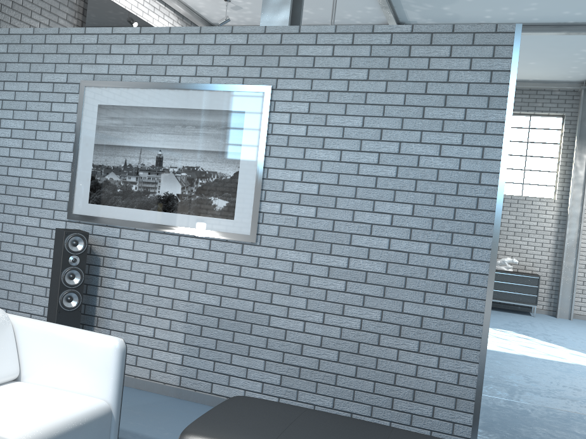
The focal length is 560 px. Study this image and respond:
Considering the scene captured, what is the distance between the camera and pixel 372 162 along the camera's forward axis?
3.38 metres

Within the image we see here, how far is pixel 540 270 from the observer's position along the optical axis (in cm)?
976

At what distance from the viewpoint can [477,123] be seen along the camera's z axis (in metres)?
3.19

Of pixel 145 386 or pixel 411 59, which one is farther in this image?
pixel 145 386

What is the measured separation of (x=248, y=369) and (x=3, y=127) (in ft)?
8.71

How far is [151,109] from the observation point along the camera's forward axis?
12.7 feet

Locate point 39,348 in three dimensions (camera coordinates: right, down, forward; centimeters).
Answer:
(-123, 63, 274)

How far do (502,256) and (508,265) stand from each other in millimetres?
383

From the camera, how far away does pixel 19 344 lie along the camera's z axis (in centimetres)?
279

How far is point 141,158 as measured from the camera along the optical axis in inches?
153

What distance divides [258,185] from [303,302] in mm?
793

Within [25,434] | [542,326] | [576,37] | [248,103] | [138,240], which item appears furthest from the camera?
[542,326]

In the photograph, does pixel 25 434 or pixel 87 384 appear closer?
pixel 25 434

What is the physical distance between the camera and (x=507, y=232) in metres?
9.94

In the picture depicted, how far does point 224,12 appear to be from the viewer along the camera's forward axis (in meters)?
7.87

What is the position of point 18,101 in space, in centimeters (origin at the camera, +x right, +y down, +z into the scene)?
(-208, -89, 429)

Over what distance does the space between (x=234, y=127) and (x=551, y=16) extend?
503 centimetres

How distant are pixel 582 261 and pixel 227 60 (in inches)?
320

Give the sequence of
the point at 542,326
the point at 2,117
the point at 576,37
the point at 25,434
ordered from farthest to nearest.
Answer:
1. the point at 542,326
2. the point at 576,37
3. the point at 2,117
4. the point at 25,434

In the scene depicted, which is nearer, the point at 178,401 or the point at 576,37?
the point at 178,401

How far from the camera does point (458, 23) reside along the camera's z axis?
7.35 metres

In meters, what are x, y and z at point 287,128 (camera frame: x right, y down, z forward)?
(-0.03, -0.58, 3.57)

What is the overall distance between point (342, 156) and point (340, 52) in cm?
64
